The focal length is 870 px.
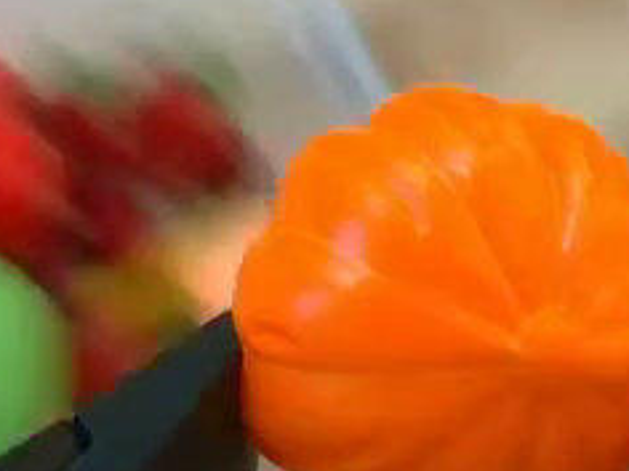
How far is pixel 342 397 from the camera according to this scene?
3.29 inches

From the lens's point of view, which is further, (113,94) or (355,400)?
(113,94)

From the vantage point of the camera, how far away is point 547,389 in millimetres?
84

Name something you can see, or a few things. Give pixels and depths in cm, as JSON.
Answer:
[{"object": "orange ribbed toy fruit", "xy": [457, 320], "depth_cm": 8.2}]

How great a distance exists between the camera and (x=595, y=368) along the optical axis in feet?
0.274

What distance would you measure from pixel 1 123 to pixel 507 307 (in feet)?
0.591

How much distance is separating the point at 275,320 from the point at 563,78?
12.62 inches

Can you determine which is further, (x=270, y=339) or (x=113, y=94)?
(x=113, y=94)

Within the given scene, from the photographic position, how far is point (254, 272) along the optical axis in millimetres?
92

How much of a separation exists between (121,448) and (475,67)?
0.310m

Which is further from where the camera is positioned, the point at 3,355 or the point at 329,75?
the point at 329,75

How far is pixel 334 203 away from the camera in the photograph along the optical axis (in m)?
0.090

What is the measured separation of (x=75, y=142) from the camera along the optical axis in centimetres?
25.3

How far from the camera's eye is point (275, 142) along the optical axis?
30.8cm

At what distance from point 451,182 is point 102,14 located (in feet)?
0.781

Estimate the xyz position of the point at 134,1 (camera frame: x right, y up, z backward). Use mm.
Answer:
(-63, 83, -305)

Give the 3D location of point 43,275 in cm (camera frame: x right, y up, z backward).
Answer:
(-7.4, -1.1, -24.3)

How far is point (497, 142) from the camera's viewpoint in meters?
0.092
